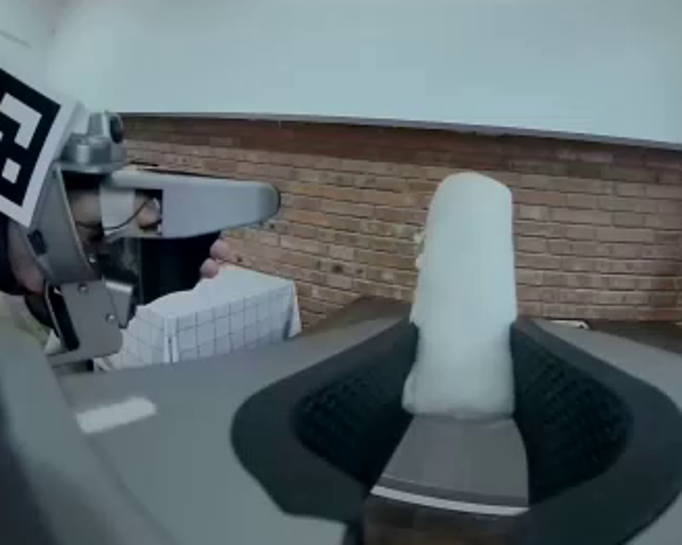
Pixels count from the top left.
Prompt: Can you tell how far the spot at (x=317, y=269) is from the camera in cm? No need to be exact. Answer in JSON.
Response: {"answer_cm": 135}

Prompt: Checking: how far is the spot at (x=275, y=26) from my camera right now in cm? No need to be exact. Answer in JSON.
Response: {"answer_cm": 118}

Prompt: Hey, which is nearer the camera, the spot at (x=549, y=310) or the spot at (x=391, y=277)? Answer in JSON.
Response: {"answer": "spot at (x=549, y=310)"}

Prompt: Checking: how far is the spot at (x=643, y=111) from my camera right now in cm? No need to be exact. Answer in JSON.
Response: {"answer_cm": 58}

